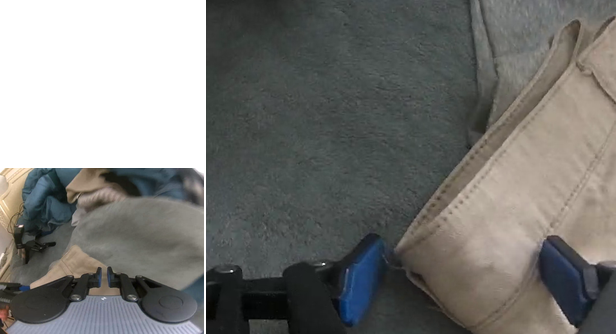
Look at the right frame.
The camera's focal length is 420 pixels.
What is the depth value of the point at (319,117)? 7.3 inches
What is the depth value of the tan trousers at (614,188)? 7.0 inches
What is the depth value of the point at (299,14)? 8.3 inches
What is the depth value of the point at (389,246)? 6.5 inches
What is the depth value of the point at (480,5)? 9.7 inches
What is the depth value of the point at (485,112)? 7.8 inches
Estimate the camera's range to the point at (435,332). 6.0 inches
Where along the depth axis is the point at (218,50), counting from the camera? 7.3 inches
